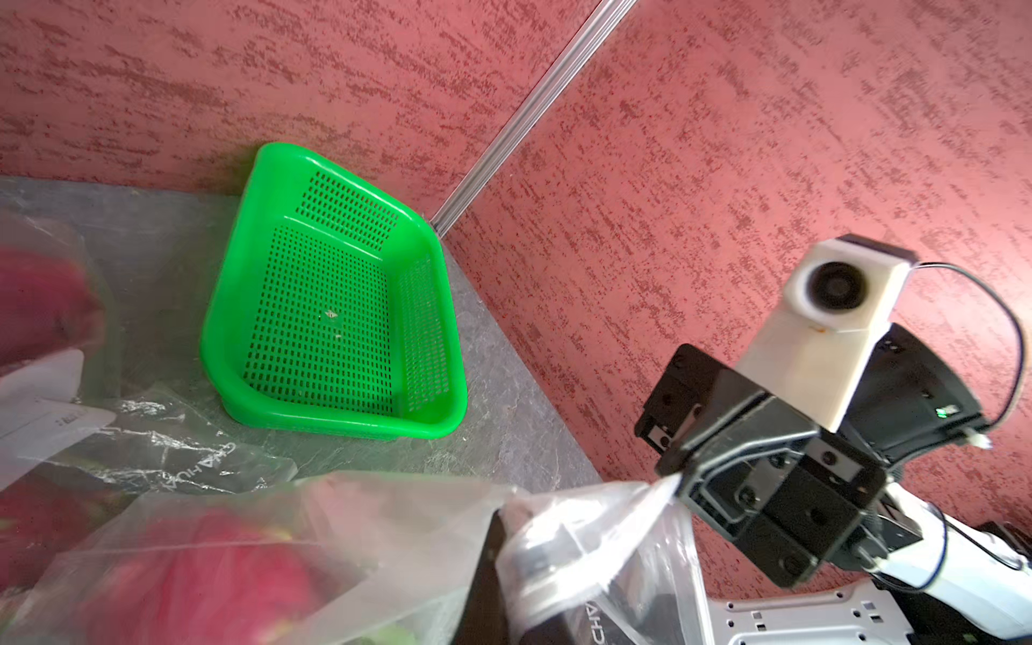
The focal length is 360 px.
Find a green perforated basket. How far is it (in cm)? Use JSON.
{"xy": [331, 334], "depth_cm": 47.4}
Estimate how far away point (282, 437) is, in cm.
36.8
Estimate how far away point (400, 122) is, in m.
0.57
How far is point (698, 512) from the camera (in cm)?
14.2
